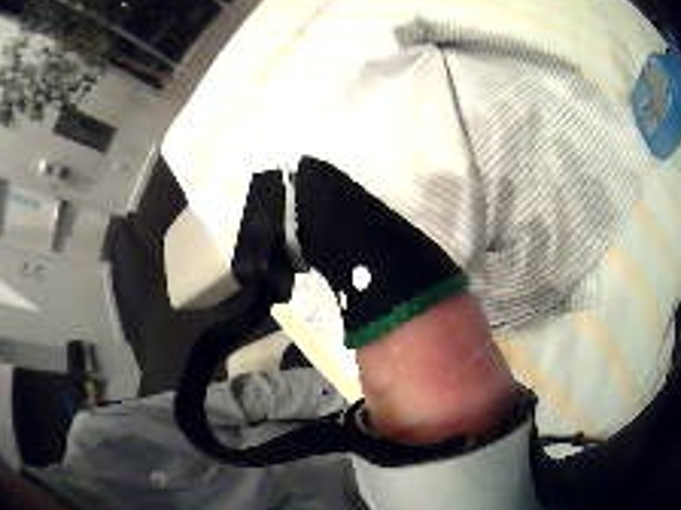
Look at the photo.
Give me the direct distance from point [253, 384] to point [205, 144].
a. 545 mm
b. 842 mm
a

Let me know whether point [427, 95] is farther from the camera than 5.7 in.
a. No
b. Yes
b

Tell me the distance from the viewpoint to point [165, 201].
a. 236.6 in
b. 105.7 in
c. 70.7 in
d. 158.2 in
c

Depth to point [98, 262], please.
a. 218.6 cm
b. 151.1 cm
a

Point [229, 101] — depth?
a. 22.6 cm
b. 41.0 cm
b

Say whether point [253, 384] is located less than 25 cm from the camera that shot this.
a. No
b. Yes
a

